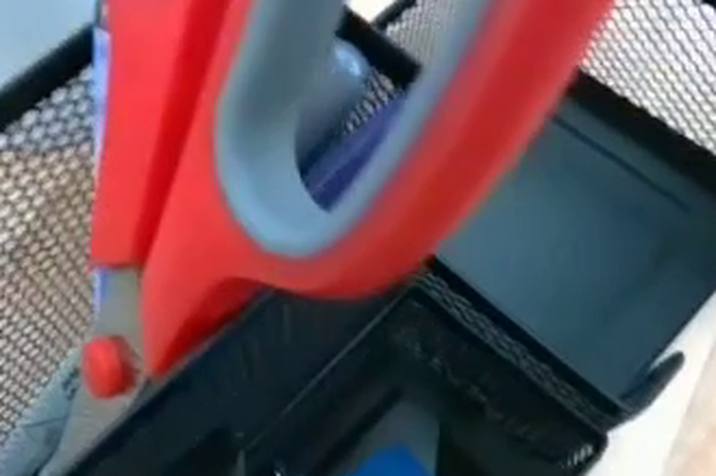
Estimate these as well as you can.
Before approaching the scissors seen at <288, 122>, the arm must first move 0.8 cm to the left and 5.0 cm up.
